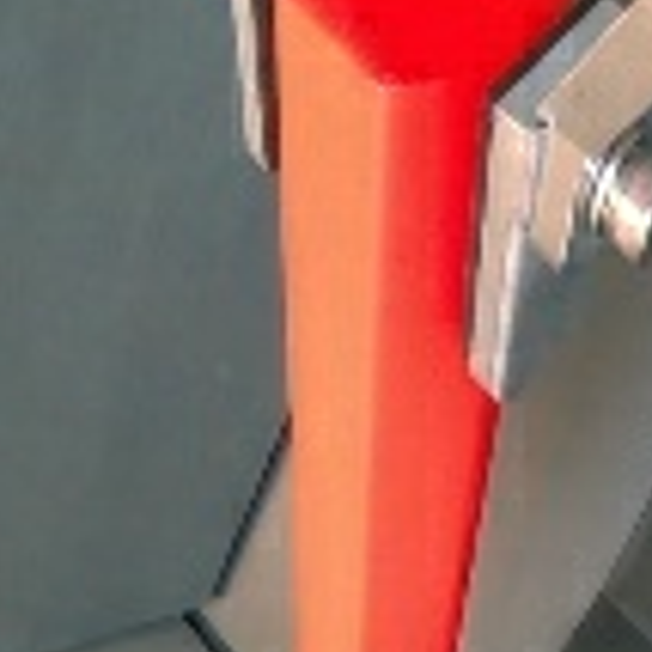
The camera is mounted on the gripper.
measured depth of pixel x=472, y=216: 5 inches
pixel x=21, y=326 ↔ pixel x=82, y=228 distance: 2 inches
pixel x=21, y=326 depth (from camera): 17 inches
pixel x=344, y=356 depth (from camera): 6 inches
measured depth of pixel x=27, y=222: 16 inches
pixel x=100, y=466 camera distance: 18 inches
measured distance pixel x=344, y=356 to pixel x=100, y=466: 13 inches
